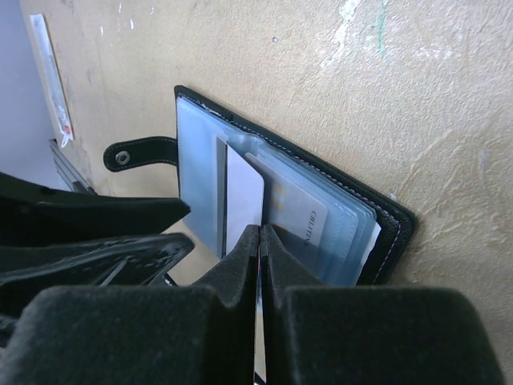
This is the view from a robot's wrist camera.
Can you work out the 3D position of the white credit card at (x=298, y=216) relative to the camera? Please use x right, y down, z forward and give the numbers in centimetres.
(1.6, 0.8, 13.5)
